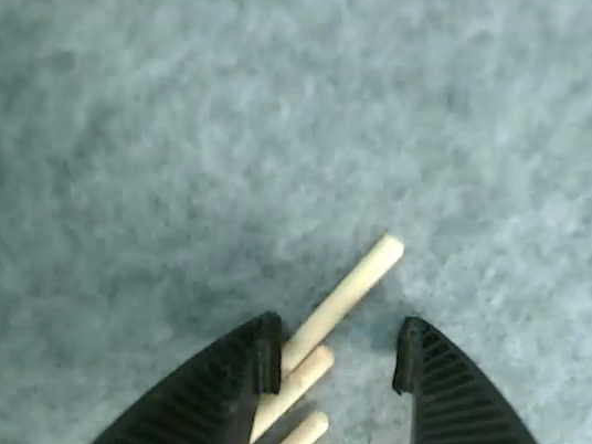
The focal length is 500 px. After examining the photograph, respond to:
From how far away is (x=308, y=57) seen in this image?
0.096 m

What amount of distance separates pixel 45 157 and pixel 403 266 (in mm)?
80

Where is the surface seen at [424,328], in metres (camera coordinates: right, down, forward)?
(0.030, 0.025, 0.113)

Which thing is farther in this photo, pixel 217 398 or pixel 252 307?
pixel 252 307

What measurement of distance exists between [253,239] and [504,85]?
6.0 cm

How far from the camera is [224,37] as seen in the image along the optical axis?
0.096 meters

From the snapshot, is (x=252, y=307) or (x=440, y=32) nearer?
(x=440, y=32)

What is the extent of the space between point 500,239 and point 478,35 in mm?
42

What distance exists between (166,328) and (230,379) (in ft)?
0.091

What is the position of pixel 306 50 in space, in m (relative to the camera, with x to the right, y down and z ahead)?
(0.002, -0.033, 0.096)

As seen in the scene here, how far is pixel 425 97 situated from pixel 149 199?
0.061m

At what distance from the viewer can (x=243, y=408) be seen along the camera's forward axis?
0.099m

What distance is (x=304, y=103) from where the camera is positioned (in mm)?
99

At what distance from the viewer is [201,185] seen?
0.350 feet

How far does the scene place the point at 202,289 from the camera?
0.379ft

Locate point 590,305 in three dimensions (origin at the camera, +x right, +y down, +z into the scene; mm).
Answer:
(68, 19, 113)

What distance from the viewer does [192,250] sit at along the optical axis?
0.368 ft

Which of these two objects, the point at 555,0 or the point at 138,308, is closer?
the point at 555,0

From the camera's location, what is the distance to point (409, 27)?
9.3cm

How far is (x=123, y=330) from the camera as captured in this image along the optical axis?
4.75 inches
